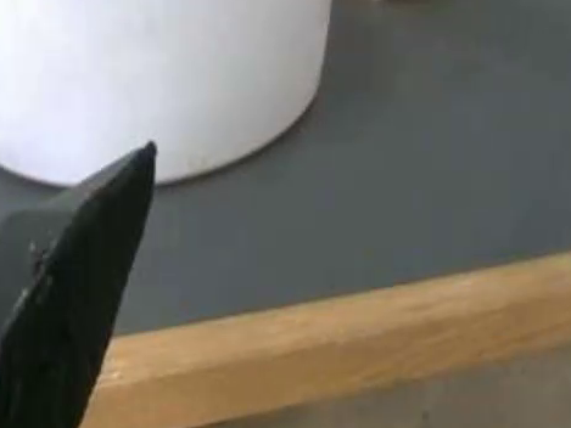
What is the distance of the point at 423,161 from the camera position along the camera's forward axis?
0.927ft

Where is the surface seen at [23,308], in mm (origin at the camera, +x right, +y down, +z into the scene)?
(-36, 10, 86)

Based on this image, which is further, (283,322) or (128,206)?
(283,322)

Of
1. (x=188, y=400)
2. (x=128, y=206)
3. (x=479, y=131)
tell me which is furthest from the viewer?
(x=479, y=131)

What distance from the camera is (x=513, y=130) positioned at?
0.301 metres

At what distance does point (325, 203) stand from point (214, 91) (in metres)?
0.060

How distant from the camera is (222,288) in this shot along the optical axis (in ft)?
0.743

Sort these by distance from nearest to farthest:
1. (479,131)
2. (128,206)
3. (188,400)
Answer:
(128,206)
(188,400)
(479,131)

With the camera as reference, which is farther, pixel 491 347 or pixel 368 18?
pixel 368 18

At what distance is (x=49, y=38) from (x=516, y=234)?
0.191m

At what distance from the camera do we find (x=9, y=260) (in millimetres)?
93

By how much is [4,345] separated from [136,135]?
0.168m

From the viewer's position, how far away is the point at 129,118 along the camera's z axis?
239 mm

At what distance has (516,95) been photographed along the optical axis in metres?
0.329

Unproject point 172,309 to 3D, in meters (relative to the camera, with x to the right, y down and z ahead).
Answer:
(-0.040, 0.026, 0.220)

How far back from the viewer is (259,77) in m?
0.257

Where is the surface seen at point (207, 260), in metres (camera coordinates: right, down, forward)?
(-0.030, 0.014, 0.237)

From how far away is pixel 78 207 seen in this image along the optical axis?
104 mm

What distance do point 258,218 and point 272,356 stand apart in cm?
6.1

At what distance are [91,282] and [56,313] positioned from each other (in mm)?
12

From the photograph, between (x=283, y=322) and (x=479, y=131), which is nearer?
(x=283, y=322)

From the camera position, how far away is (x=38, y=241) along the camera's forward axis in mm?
96
